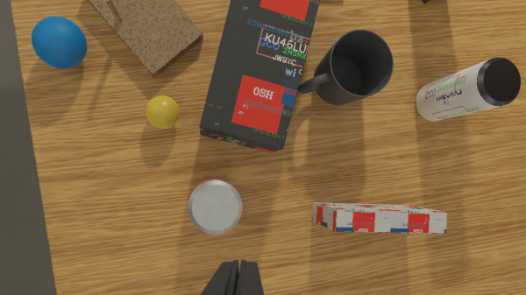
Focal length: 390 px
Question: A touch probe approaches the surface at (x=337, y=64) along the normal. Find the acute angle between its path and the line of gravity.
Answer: 0°

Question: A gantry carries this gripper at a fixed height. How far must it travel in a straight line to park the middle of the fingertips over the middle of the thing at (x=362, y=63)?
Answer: 22.9 centimetres

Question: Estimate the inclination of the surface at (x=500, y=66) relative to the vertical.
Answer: 90°

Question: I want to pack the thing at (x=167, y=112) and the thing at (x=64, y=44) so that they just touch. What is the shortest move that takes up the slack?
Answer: 8.8 centimetres

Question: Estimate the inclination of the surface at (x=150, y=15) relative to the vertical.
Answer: 90°

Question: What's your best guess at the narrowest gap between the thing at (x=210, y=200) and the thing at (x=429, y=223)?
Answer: 10.8 centimetres

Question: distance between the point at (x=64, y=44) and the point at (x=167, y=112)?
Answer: 12.9 centimetres

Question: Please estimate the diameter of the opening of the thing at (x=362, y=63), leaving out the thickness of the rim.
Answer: 7.4 centimetres

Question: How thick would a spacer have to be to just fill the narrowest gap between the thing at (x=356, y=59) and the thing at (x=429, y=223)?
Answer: 12.9 centimetres

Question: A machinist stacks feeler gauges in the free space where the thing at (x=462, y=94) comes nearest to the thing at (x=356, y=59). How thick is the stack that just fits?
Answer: 7.6 centimetres

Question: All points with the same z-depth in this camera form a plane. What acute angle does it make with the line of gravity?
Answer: 81°

